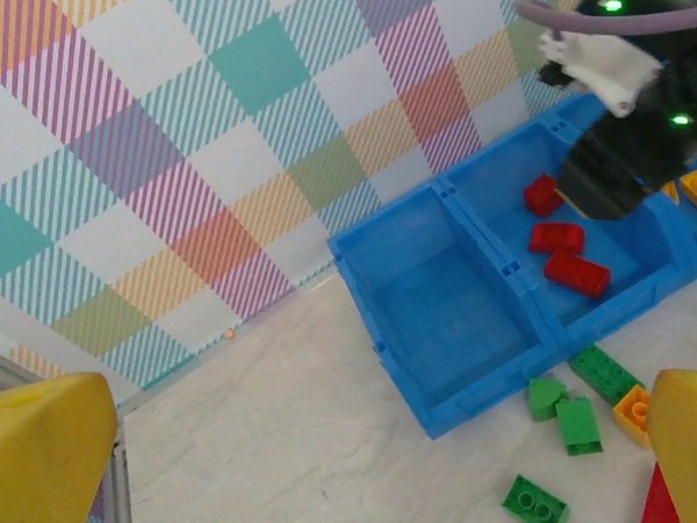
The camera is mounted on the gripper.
> Is it the red lego @ (568, 271) or the green lego @ (580, 434) that's closer to the camera? Answer in JSON.
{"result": "green lego"}
> Would you say the green lego @ (580, 434) is wider than 8 cm? Answer in JSON.
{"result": false}
> Could a parallel gripper set to 5 cm close around the green brick @ (593, 366)? Answer in JSON.
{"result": true}
